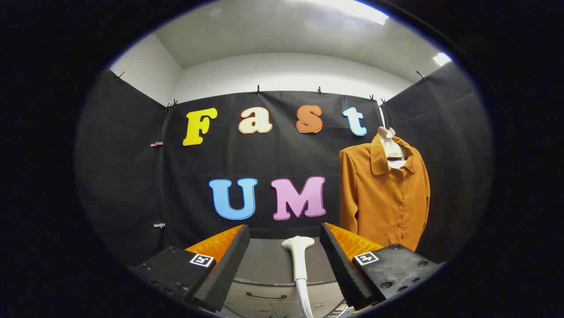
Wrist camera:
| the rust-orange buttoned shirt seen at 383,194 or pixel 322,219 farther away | pixel 322,219 |
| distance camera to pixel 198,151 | 0.907 m |
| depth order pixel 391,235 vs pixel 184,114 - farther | pixel 184,114 |
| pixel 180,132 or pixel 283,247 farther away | pixel 180,132 |
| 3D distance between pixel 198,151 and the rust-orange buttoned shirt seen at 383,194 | 1.114 m |
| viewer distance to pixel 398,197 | 0.388 m |
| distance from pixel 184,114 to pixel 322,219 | 1.439 m |
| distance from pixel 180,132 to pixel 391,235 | 1.471 m |
